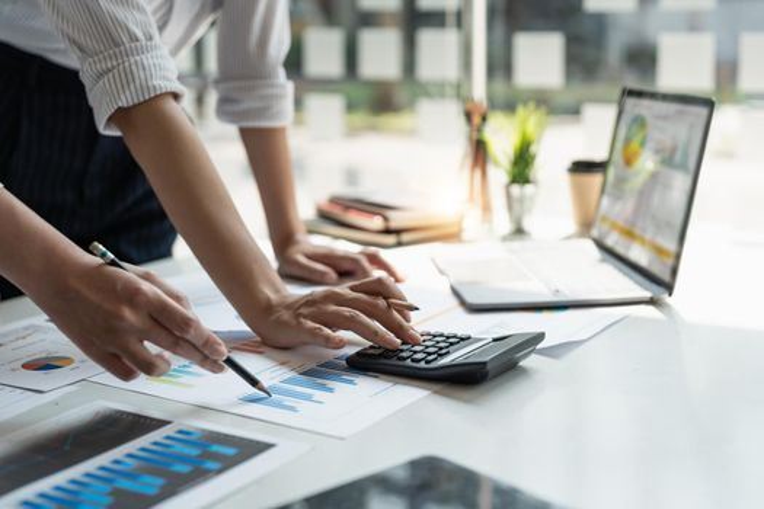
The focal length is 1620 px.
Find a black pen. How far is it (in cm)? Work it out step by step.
Pixel: (226, 361)
Opposite edges: (92, 243), (272, 396)
Apparent size = √((272 − 92)² + (396 − 243)²) = 236 px
True size ≈ 18.7 cm
Distance = focal length × true size ÷ apparent size = 1620 × 18.7 ÷ 236 = 128.4 cm
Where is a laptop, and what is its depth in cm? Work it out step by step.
Pixel: (617, 229)
Opposite edges: (469, 307), (713, 106)
Apparent size = √((713 − 469)² + (307 − 106)²) = 316 px
True size ≈ 32.3 cm
Distance = focal length × true size ÷ apparent size = 1620 × 32.3 ÷ 316 = 165.6 cm
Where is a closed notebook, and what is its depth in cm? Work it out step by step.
Pixel: (383, 234)
Opposite edges: (307, 230), (457, 236)
Apparent size = √((457 − 307)² + (236 − 230)²) = 150 px
True size ≈ 17.6 cm
Distance = focal length × true size ÷ apparent size = 1620 × 17.6 ÷ 150 = 190.1 cm
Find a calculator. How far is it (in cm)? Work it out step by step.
Pixel: (450, 357)
Opposite edges: (348, 364), (543, 339)
Apparent size = √((543 − 348)² + (364 − 339)²) = 197 px
True size ≈ 16.1 cm
Distance = focal length × true size ÷ apparent size = 1620 × 16.1 ÷ 197 = 132.4 cm
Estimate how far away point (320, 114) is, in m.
2.630
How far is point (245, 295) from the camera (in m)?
1.432
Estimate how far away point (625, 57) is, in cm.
226.7
